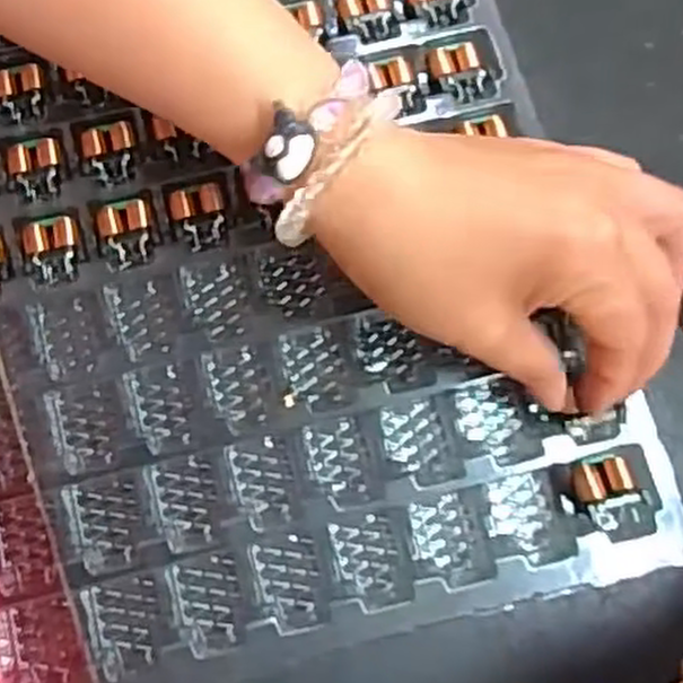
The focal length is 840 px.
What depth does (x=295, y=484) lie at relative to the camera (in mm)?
310

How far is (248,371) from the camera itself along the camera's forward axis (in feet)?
1.026

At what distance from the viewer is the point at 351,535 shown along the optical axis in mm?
313

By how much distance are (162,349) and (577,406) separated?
0.474 ft

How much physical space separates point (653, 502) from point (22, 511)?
215mm

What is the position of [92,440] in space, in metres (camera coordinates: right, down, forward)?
(-0.090, 0.035, 0.301)

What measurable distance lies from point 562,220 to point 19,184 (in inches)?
7.37

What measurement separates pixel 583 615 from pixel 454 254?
14.6 centimetres

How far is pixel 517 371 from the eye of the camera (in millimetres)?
292

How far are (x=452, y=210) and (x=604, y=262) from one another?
0.043m

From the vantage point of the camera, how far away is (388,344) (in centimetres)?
32.3

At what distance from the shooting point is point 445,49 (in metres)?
0.330

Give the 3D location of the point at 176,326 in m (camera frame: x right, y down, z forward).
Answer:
(-0.062, -0.006, 0.310)

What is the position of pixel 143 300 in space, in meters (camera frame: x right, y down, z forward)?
(-0.075, -0.016, 0.311)

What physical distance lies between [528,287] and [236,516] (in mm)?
129

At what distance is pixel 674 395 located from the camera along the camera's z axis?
1.100 ft

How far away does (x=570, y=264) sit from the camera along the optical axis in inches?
9.79

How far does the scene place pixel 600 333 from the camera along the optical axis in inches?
10.55
